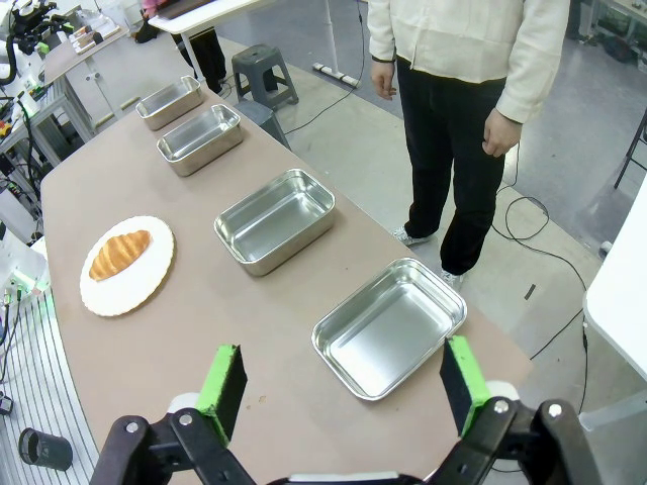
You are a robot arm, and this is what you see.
- Tell me: the point at (98, 306) or the point at (590, 341), which is nearer the camera?
- The point at (98, 306)
- Estimate the true distance between the point at (590, 341) and the point at (58, 250). In cm, please. Roughly is fine.
- 186 cm
- I need the actual distance from the point at (313, 215) to the point at (209, 239), not the on-screen one. In cm, please. Roughly is fine.
- 19 cm
